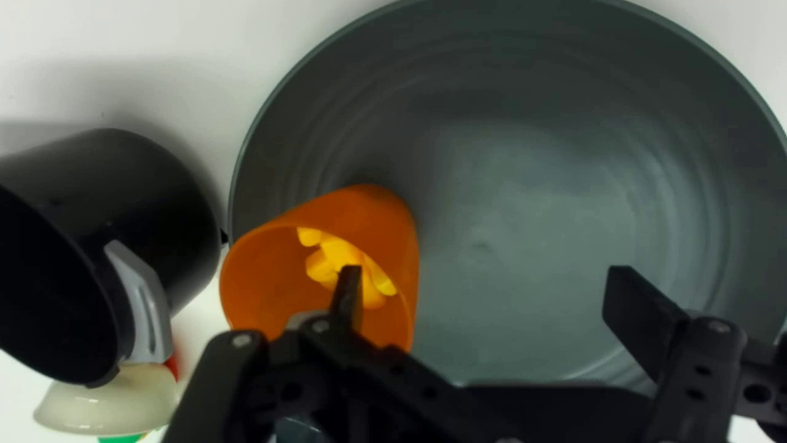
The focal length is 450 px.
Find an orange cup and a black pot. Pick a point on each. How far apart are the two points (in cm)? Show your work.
Orange cup: pixel (268, 290), depth ~ 19.7 cm
Black pot: pixel (110, 226), depth ~ 19.0 cm
Difference in the image plane ~ 7.0 cm
Depth difference = 19.7 - 19.0 = 0.7 cm
Straight-line distance = sqrt(difference in the image plane**2 + depth difference**2) = sqrt(7.0**2 + 0.7**2) = 7.0 cm
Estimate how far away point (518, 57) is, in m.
0.18
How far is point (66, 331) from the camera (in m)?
0.24
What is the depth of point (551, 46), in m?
0.17
